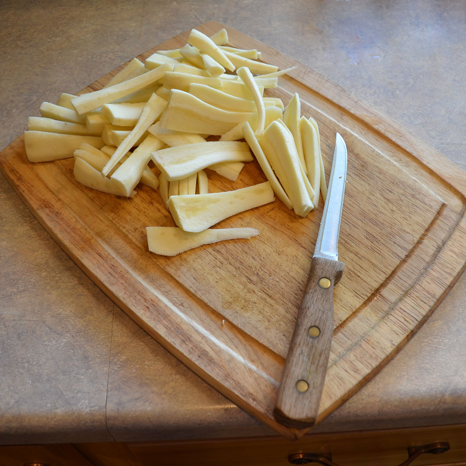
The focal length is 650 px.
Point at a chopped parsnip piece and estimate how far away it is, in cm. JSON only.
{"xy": [190, 239], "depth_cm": 52.0}
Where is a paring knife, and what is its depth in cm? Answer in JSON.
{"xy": [315, 312], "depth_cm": 46.7}
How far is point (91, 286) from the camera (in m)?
0.514
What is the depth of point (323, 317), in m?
0.463
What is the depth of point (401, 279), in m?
0.511
